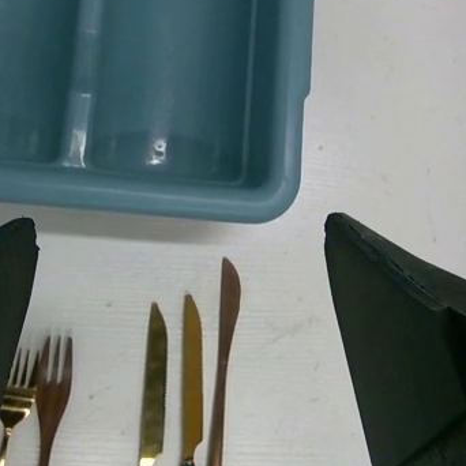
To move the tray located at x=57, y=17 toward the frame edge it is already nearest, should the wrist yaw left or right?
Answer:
Right
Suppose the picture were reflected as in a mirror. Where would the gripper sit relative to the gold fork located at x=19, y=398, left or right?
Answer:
Left
